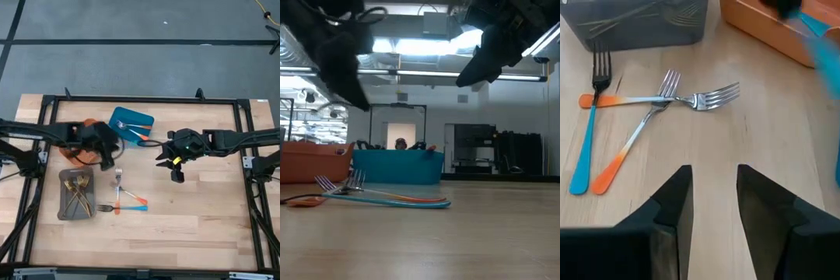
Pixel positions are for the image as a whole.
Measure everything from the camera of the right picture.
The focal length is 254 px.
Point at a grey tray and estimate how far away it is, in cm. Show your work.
Location: (635, 24)
Edge pixels: (569, 25), (704, 25)
Size in pixels = 704 - 569 = 135 px
Actual size ~ 17.6 cm
Depth = focal length * actual size / size in pixels = 254 * 17.6 / 135 = 33.1 cm
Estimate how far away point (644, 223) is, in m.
0.061
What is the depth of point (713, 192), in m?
0.267
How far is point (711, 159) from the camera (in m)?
0.283
